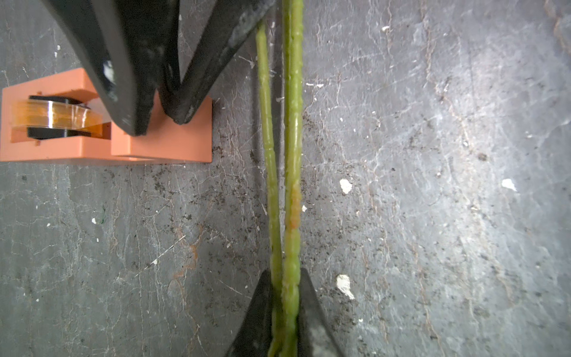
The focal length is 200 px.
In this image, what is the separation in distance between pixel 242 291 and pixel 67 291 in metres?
0.189

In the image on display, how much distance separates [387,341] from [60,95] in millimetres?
213

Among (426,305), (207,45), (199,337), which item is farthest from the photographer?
(199,337)

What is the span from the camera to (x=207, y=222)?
142 mm

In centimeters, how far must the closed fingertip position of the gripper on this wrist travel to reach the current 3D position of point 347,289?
4.0

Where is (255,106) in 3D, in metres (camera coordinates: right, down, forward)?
(-0.020, -0.040, 0.133)

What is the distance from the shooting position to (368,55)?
11.2cm

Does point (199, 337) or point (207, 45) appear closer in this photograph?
point (207, 45)

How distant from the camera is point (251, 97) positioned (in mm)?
134

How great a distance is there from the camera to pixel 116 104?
0.233 ft

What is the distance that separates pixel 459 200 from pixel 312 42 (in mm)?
113

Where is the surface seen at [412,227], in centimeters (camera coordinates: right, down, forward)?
(6.6, 2.7, 10.3)

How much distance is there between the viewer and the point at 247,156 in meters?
0.133

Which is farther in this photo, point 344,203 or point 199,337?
point 199,337

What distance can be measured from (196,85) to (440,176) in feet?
0.409

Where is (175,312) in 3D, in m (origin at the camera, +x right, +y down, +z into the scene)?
(-0.082, 0.099, 0.148)

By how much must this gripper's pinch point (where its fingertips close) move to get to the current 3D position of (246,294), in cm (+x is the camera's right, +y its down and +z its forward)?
(-2.6, 2.6, 3.5)

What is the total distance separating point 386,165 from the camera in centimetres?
10.7

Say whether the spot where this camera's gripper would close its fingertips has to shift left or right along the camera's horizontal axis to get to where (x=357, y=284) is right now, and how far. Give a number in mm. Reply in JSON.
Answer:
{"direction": "right", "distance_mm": 40}

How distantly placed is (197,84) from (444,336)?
0.163 m

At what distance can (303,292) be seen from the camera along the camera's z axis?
0.231 ft

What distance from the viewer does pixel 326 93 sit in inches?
4.66

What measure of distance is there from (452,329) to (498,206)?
59 mm

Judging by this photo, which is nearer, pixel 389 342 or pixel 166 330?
pixel 389 342

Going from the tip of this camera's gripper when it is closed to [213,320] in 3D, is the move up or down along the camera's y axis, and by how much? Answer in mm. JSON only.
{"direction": "down", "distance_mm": 46}

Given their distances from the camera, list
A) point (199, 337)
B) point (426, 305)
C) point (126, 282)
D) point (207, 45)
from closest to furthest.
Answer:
point (207, 45)
point (426, 305)
point (199, 337)
point (126, 282)

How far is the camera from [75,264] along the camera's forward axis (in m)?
0.186
